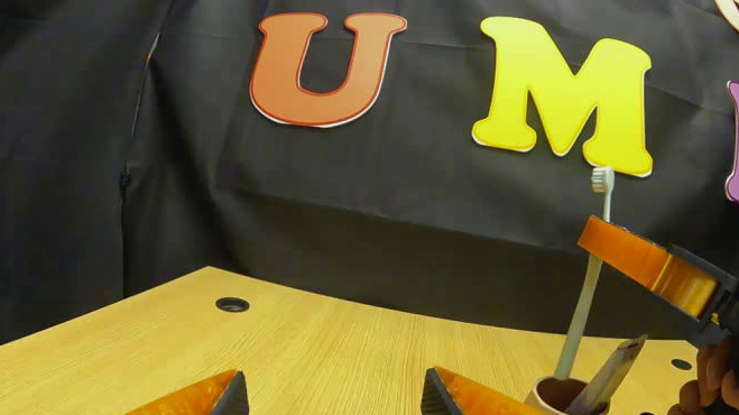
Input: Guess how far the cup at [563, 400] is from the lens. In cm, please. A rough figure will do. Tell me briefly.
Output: I'd estimate 24 centimeters.
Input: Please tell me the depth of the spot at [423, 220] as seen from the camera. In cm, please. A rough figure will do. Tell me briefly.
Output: I'd say 62 centimeters.
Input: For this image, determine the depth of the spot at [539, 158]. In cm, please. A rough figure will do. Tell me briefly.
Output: Looks like 59 centimeters.
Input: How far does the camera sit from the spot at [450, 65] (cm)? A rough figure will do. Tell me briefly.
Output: About 63 centimeters from the camera.
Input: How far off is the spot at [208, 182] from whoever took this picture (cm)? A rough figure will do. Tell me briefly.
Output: Maybe 67 centimeters.
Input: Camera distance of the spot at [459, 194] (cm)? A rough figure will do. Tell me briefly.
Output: Looks like 61 centimeters.
